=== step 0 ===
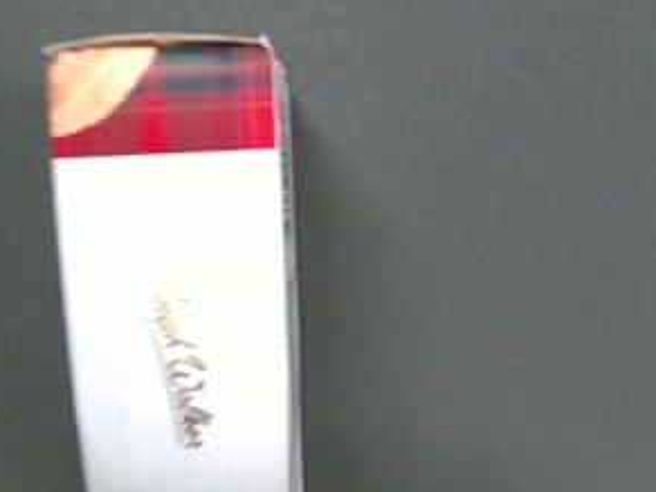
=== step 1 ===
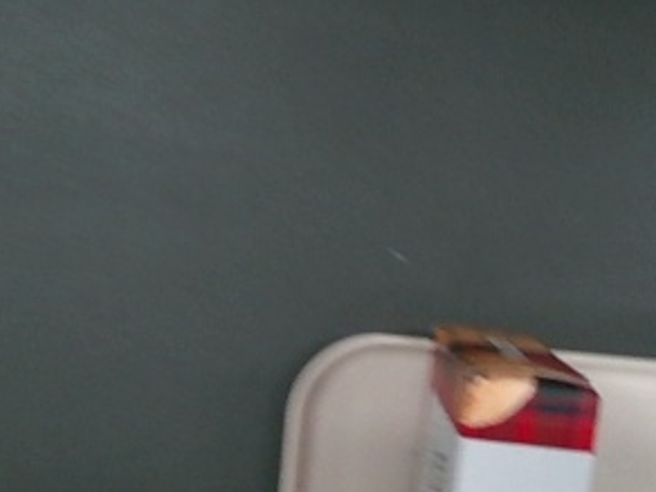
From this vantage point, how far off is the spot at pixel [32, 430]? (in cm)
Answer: 32.6cm
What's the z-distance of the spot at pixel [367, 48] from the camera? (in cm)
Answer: 31.3cm
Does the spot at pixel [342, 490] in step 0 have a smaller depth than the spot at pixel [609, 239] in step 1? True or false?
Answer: true
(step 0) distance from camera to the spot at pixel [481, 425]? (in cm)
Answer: 24.7cm
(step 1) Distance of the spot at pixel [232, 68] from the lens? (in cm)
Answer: 31.0cm
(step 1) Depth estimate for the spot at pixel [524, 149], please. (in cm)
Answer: 32.2cm
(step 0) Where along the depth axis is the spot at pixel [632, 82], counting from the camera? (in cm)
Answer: 23.8cm
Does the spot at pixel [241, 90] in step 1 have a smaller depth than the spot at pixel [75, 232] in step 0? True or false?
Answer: false
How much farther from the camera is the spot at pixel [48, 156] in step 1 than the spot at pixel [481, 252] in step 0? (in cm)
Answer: 7.0cm
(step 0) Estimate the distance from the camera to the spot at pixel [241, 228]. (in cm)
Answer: 14.6cm
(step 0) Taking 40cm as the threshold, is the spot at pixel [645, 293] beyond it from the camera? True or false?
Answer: false
